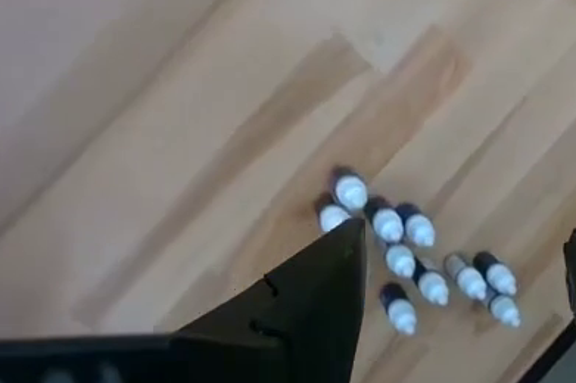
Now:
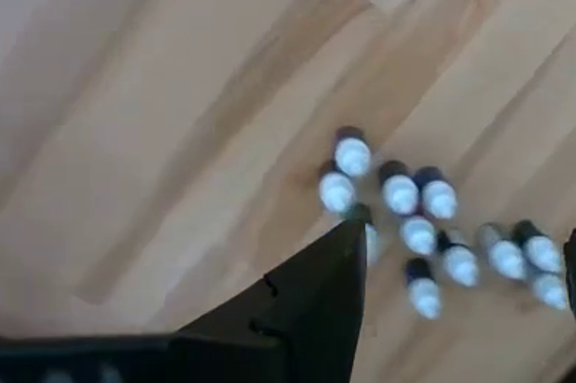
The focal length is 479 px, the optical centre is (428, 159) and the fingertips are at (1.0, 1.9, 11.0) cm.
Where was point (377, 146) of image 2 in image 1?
[368, 183]
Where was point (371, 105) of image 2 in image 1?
[365, 148]
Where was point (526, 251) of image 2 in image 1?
[487, 276]
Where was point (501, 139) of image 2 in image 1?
[468, 181]
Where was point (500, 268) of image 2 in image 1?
[467, 290]
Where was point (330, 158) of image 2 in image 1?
[328, 192]
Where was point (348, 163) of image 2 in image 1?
[350, 196]
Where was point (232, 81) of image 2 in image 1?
[247, 122]
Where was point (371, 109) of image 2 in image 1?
[365, 151]
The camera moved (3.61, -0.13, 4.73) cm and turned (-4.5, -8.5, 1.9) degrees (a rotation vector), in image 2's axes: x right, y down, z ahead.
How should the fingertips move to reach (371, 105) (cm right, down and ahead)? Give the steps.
Same point in image 1: (365, 148)
Lens distortion: small
Without the rotation = (365, 148) rotated by (4.5, 8.5, -1.9) degrees = (435, 111)
Shift in x = 435 - 371 = 64 px
Pixels from centre = 435 - 428 = 7 px
Depth = (focal length * move right - pixels from centre * move ahead) / shift = (479 * 3.61 - 7 * 4.73) / 64 = (1729.19 - 33.11) / 64 = 1696.08 / 64 = 26.5 cm
Right of the camera = (x - centre x) * depth / focal length = (371 - 428) * 26.5 / 479 = -3.2 cm
Down from the camera = (y - centre y) * depth / focal length = (105 - 159) * 26.5 / 479 = -3.0 cm
Offset = (right, down, depth) - fingertips = (-3.2, -3.0, 26.5) - (1.0, 1.9, 11.0) = (-4.2, -4.9, 15.5) cm
Is that point where the fingertips would close? no
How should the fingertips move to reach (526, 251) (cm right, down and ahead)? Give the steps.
Same point in image 1: (487, 276)
Lens distortion: small
Without the rotation = (487, 276) rotated by (4.5, 8.5, -1.9) degrees = (563, 236)
Shift in x = 563 - 526 = 37 px
Pixels from centre = 563 - 428 = 135 px
Depth = (focal length * move right - pixels from centre * move ahead) / shift = (479 * 3.61 - 135 * 4.73) / 37 = (1729.19 - 638.55) / 37 = 1090.64 / 37 = 29.5 cm
Right of the camera = (x - centre x) * depth / focal length = (526 - 428) * 29.5 / 479 = 6.0 cm
Down from the camera = (y - centre y) * depth / focal length = (251 - 159) * 29.5 / 479 = 5.7 cm
Offset = (right, down, depth) - fingertips = (6.0, 5.7, 29.5) - (1.0, 1.9, 11.0) = (5.0, 3.8, 18.5) cm
Is that point where the fingertips would close? no
